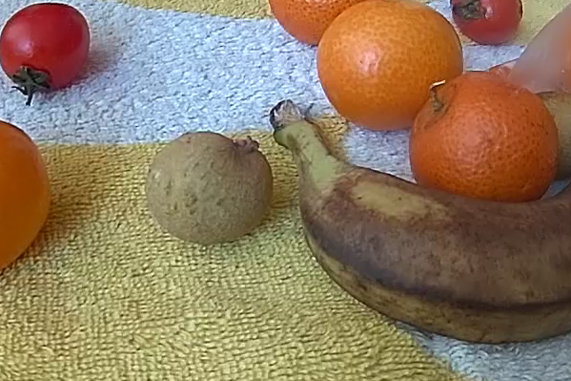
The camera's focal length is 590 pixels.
Listing the brown kiwi and the small tomato at (485, 8) by position from left to right, someone accidentally reversed the order. Which ended up first, the brown kiwi or the small tomato at (485, 8)?
Answer: the small tomato
If the camera were focused on the spotted brown banana, would switching to the red tomato at (44, 46) mean focusing farther away?
Answer: yes
Turn the image upside down: which of the brown kiwi or the spotted brown banana would now appear higher?
Answer: the spotted brown banana
A rope from the camera is just long enough to reach the spotted brown banana. Would it reach the red tomato at (44, 46) too?
Answer: no
If someone looks at a mirrored copy of this photo, which side, right or left, should they search for the spotted brown banana?
Answer: left
After rotating the picture a whole turn, is the spotted brown banana on the left or right of the red tomato at (44, 46)?
Answer: right
